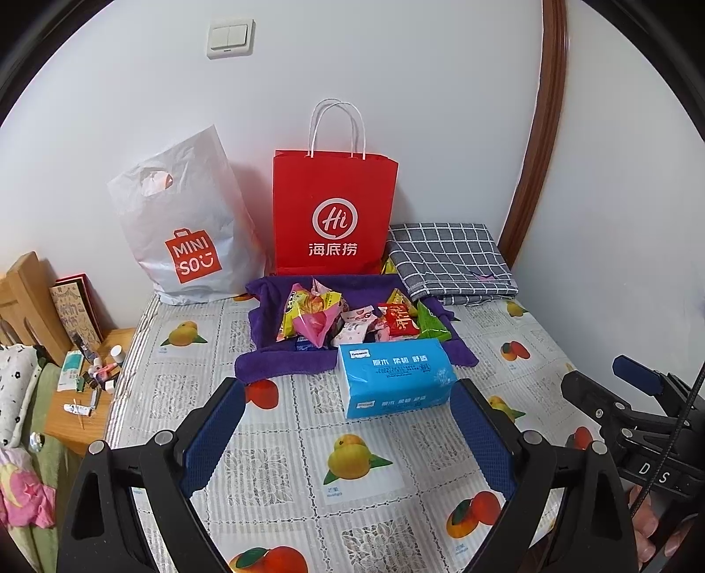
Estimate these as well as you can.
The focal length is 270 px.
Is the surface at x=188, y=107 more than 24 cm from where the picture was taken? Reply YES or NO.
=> YES
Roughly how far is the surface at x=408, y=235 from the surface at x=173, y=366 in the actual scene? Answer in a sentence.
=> A straight line from the surface at x=408, y=235 to the surface at x=173, y=366 would be 57.5 cm long.
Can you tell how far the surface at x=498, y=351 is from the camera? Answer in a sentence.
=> The surface at x=498, y=351 appears at a camera distance of 46.4 cm.
